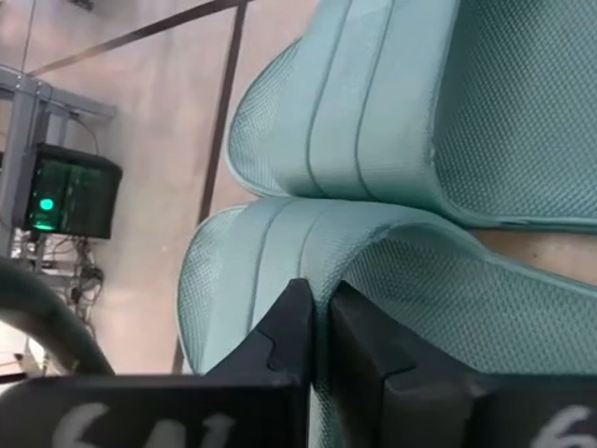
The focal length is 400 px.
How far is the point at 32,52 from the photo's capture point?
4.005m

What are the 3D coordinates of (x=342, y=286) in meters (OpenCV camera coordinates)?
(0.010, 0.015, 0.097)

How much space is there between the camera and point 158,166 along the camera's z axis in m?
2.231

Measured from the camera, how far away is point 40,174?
2.220 metres

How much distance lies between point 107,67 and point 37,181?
1.058 meters

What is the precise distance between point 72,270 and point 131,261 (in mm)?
708

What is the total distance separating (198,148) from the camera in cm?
201.7

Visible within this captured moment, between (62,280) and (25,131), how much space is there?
3.297ft

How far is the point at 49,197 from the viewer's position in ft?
7.431

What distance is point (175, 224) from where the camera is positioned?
2.060 metres

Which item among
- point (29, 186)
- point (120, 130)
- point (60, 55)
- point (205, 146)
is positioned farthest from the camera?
point (60, 55)

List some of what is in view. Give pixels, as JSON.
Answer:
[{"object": "strap", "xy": [281, 243]}]

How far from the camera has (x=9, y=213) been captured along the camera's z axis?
7.375ft

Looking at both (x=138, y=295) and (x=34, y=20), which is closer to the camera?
(x=138, y=295)

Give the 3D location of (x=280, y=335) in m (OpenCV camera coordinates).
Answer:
(-0.003, 0.020, 0.071)

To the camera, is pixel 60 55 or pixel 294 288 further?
pixel 60 55

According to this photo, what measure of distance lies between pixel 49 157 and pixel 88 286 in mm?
870

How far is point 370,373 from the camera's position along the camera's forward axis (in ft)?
0.218
